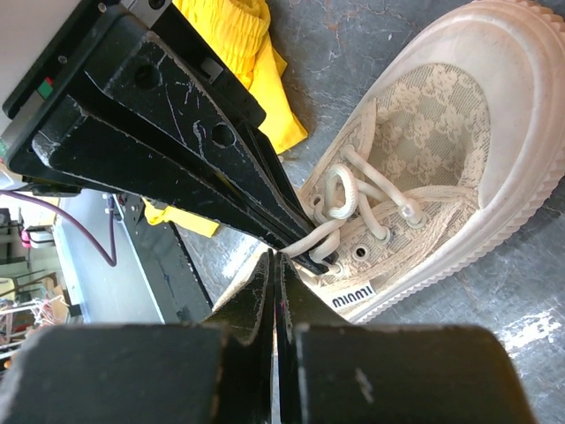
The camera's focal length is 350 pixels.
Operator: What's the distance from my viewpoint to point (x=42, y=215) (cm)? Digits only.
Robot: 95.0
Operator: Quick check: how far is point (x=527, y=102) from point (x=271, y=98) (cm)? Digits only.
Robot: 18.1
Operator: Compute the depth of point (x=527, y=102) in camera coordinates. Measure in cm. Digits only.
Robot: 12.8
Operator: So is point (x=271, y=98) further from the camera than 10 centimetres, would you say? True or false?
Robot: True.
